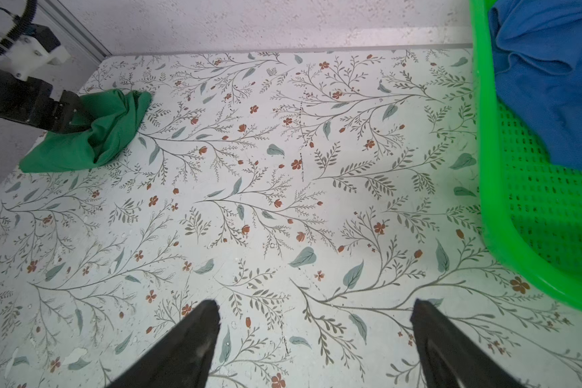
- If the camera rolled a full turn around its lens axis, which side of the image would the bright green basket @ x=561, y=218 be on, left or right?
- right
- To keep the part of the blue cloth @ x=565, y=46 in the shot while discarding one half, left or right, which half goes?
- left
